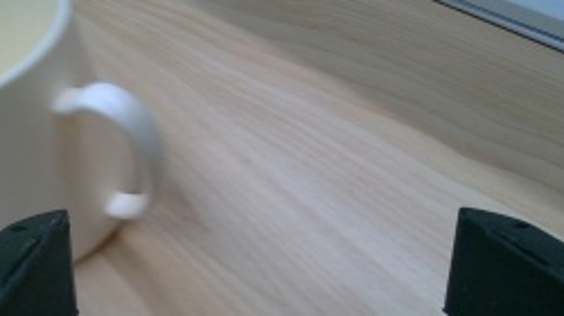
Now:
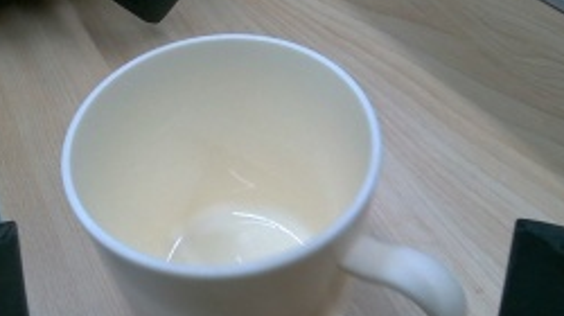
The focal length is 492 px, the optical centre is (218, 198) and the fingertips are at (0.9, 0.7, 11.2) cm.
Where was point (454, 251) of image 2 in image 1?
[229, 140]
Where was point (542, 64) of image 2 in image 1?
out of view
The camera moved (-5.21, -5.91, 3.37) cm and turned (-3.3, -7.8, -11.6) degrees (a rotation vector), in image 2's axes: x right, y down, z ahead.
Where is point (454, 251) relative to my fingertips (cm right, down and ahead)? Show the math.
Same point in image 1: (229, 140)
Lens distortion: small
Corrected for the turn = (229, 140) rotated by (3.3, 7.8, 11.6) degrees = (311, 121)
Disparity in x = 311 − 454 = -143 px
Pixels from centre = 311 − 218 = 93 px
Depth = (focal length × move right − pixels from centre × move ahead) ÷ disparity = (492 × (-5.21) − 93 × 3.37) ÷ (-143) = (-2563.32 − 313.41) ÷ (-143) = -2876.73 ÷ (-143) = 20.1 cm
Right of the camera = (x − centre x) × depth ÷ focal length = (454 − 218) × 20.1 ÷ 492 = 9.6 cm
Down from the camera = (y − centre y) × depth ÷ focal length = (251 − 198) × 20.1 ÷ 492 = 2.2 cm
From the fingertips = (right, down, depth) − fingertips = (9.6, 2.2, 20.1) − (0.9, 0.7, 11.2) = (8.7, 1.5, 8.9) cm
Would the fingertips close on that exact spot? no
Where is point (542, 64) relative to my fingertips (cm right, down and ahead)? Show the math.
Same point in image 1: out of view, so can't triangulate
Depth by eye ≈ 25.5 cm
Right of the camera ≈ 17.0 cm
Down from the camera ≈ -7.0 cm
From the fingertips = (right, down, depth) − fingertips = (17.0, -7.0, 25.5) − (0.9, 0.7, 11.2) = (16.1, -7.7, 14.3) cm
Would the fingertips close on that exact spot? no
